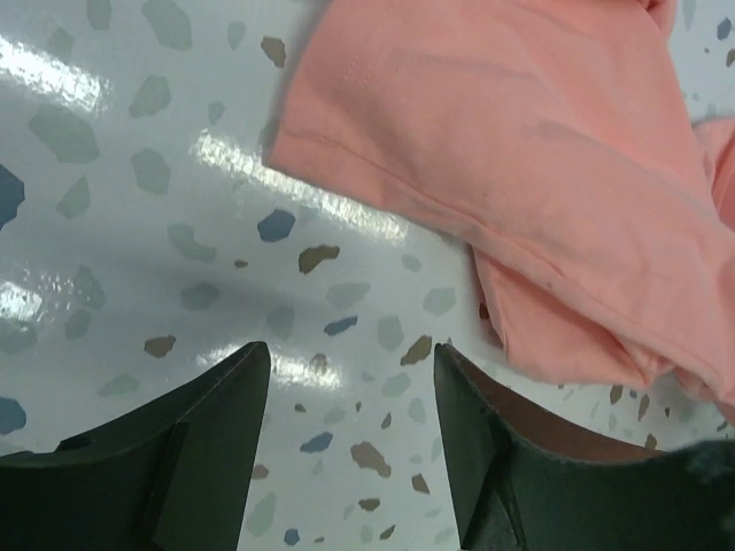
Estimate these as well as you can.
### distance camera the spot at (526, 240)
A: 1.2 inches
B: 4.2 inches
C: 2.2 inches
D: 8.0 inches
D

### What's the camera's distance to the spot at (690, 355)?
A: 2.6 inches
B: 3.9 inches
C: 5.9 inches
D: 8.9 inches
D

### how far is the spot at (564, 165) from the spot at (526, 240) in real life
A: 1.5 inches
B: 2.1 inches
A

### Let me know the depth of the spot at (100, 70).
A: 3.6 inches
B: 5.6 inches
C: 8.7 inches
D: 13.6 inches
B

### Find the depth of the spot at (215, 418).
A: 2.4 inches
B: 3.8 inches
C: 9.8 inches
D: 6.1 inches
B

